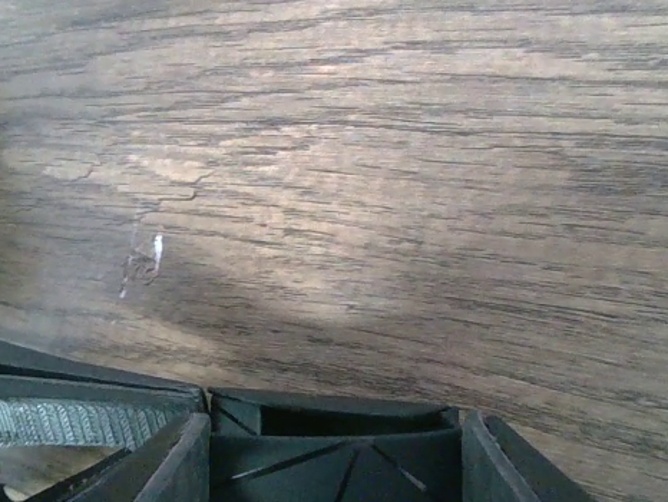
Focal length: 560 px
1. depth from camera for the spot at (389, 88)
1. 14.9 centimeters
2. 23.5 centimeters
1.
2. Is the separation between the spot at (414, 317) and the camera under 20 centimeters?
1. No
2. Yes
2.
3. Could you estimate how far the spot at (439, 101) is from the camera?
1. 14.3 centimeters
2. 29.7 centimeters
1.
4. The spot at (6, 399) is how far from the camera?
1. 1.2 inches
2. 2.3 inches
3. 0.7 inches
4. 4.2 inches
4.
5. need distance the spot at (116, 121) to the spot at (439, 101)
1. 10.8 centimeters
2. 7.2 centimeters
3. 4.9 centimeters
1.
